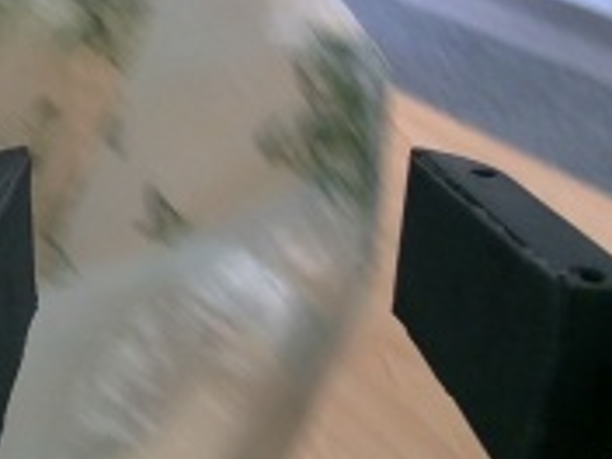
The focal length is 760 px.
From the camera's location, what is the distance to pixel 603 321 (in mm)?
77

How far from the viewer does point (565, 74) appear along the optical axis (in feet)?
5.68

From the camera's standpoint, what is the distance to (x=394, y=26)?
182.1 cm

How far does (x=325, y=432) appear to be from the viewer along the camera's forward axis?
0.39m

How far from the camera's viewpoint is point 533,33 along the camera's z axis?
1823 millimetres

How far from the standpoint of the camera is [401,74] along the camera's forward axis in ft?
5.54

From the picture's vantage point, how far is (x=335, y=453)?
388 millimetres

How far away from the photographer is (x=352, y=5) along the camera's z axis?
6.156 feet

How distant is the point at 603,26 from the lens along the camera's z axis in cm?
176.3
